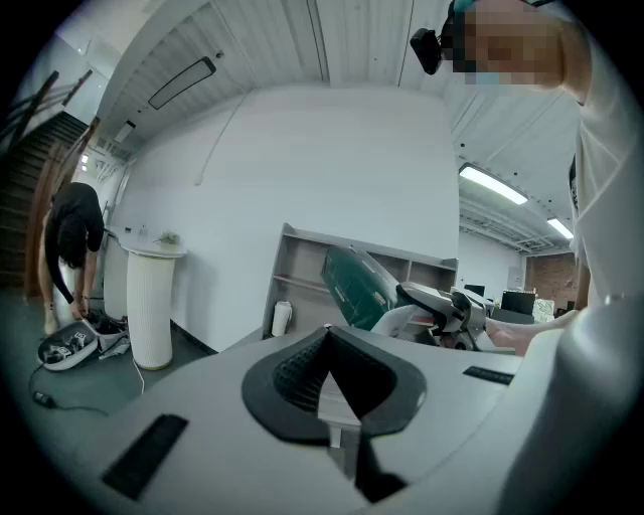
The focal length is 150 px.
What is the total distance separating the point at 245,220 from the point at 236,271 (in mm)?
327

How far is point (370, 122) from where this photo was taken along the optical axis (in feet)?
2.812

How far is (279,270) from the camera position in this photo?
2.524ft

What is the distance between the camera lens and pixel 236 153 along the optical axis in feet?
3.200

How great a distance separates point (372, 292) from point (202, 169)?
63.22 inches

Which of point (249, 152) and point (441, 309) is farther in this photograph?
point (249, 152)

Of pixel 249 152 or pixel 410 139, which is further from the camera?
pixel 249 152

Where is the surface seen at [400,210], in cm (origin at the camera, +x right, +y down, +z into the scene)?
(43.7, -25.4, 78.5)

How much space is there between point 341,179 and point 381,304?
845 mm

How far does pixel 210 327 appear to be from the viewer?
88.0cm

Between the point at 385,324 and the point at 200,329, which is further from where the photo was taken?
the point at 200,329

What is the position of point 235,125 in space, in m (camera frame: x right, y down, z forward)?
(-0.806, -1.206, 1.025)

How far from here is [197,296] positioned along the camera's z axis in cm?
91.4

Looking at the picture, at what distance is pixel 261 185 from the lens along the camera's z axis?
0.911 m

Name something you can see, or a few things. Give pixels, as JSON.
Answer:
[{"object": "pack", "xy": [352, 286]}]

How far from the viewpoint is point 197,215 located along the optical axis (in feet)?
3.194

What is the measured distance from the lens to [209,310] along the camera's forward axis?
89.1cm

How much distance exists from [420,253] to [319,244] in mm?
560
